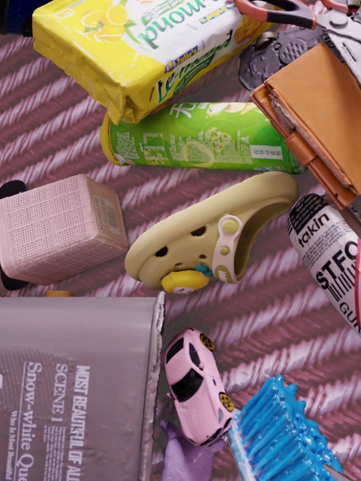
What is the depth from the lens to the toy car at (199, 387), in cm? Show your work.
Edge pixels: (179, 333), (216, 442)
Physical span parallel to the image plane ≈ 10.9 cm
Span in the image = √((216 − 179)² + (442 − 333)²) = 115 px
Focal length ≈ 610 px
Distance = focal length × physical span / span in the image = 610 × 10.9 / 115 = 57.8 cm
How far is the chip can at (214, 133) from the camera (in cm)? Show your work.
Edge pixels: (100, 129), (283, 139)
Physical span parallel to the image plane ≈ 18.9 cm
Span in the image = √((283 − 100)² + (139 − 129)²) = 183 px
Distance = focal length × physical span / span in the image = 610 × 18.9 / 183 = 63.0 cm
